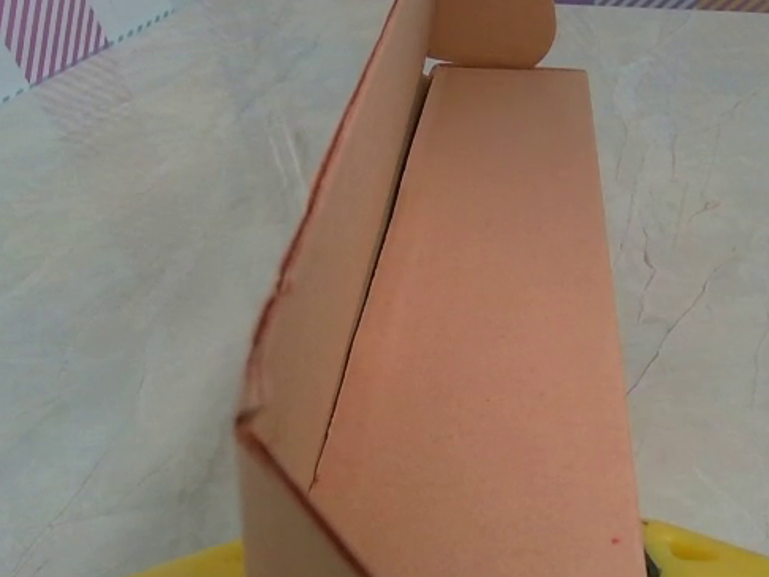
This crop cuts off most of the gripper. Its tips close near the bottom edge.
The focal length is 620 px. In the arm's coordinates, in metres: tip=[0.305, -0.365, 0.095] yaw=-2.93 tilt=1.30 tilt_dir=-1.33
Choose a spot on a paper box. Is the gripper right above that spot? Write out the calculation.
Paper box: at (489, 351)
Where the gripper would land: (469, 556)
Gap right in the image ≈ 0.005 m
Gap up in the image ≈ 0.017 m
Image right, in the arm's axes = (cos(yaw), sin(yaw)) = (cos(-2.93), sin(-2.93)) = (-0.978, -0.210)
Image up, in the arm's axes = (-sin(yaw), cos(yaw)) = (0.210, -0.978)
Move = gap right * image right + gap up * image up = 0.005 * (-0.978, -0.210) + 0.017 * (0.210, -0.978) = (-0.001, -0.018) m
Goal = tip + move = (0.305, -0.365) + (-0.001, -0.018) = (0.304, -0.383) m
Distance to move = sqrt((-0.001)^2 + (-0.018)^2) = 0.018 m
Lined up (within 0.02 m)? 0.018 < 0.02, so yes
